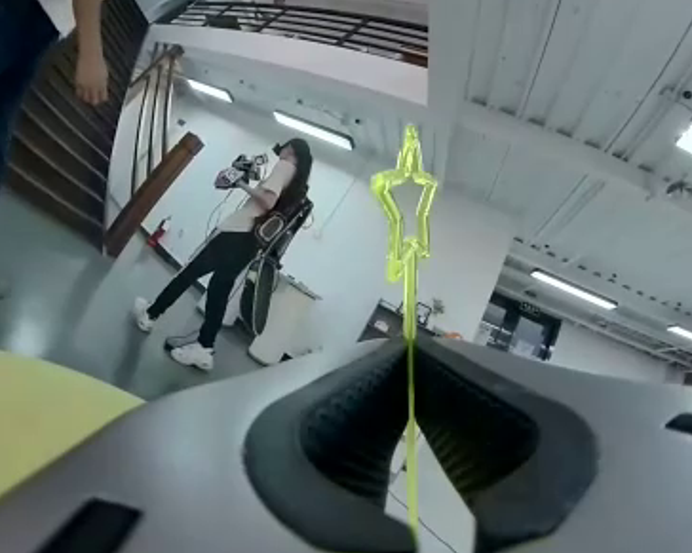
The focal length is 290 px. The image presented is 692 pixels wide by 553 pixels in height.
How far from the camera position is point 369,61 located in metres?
2.039

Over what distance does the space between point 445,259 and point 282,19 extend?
3750 millimetres

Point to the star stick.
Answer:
(407, 213)

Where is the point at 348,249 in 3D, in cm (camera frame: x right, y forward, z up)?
(2.6, 300.7, 27.2)

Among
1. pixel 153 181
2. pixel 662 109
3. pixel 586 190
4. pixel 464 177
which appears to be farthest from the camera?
pixel 464 177

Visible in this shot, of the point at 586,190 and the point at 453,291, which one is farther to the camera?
the point at 453,291

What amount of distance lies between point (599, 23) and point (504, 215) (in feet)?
7.046

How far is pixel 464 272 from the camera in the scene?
2.694m

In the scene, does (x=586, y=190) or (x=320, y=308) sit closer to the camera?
(x=586, y=190)

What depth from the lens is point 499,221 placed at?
2.721 meters

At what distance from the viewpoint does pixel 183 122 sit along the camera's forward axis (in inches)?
162.64

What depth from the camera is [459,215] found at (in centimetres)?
282.2

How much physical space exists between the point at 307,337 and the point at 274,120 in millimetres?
2967

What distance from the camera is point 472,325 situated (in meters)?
2.572

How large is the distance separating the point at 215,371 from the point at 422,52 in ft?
10.599

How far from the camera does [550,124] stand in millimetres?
1494

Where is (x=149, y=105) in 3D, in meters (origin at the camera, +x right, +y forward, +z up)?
(-2.399, 2.706, 1.797)

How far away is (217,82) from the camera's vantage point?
3.766m
